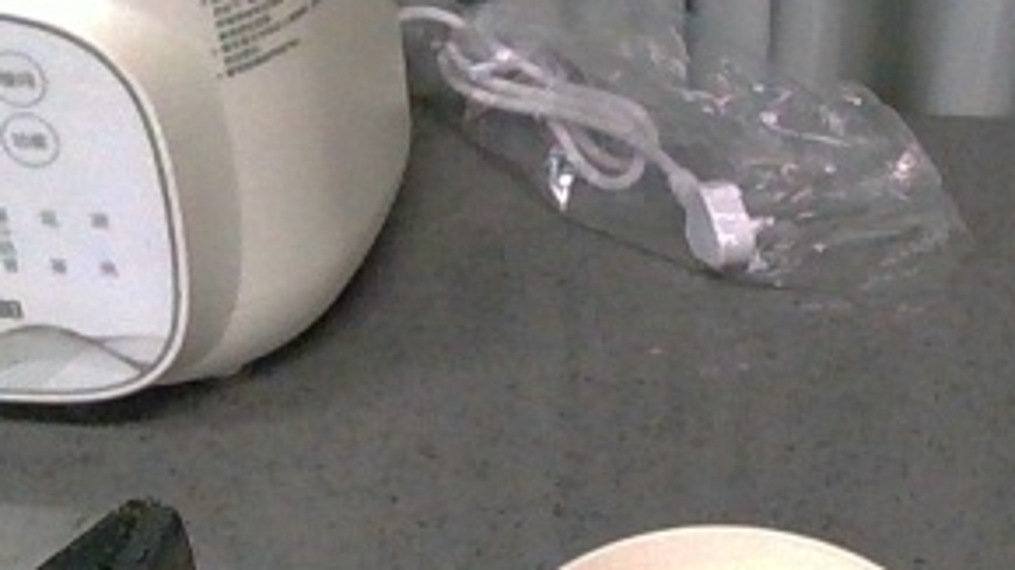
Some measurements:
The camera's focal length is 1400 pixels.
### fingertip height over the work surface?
about 220 millimeters

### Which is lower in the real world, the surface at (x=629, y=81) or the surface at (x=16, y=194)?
the surface at (x=629, y=81)

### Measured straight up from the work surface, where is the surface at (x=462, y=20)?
about 49 millimeters

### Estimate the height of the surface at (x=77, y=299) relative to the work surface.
about 62 millimeters

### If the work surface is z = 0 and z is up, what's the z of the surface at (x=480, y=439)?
about 0 millimeters

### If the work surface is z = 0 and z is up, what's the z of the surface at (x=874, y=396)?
about 0 millimeters

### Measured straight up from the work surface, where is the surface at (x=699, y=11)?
about 47 millimeters

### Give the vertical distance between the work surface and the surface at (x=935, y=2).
about 47 millimeters

